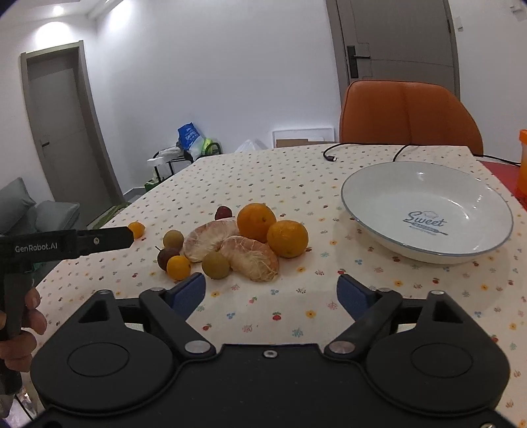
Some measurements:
In terms of the image's left and right, which way does the small orange at <288, 238> go to reach the white bowl at <430, 213>?
Right
Is the width of the small orange at <288, 238> shorter than 2 cm?
No
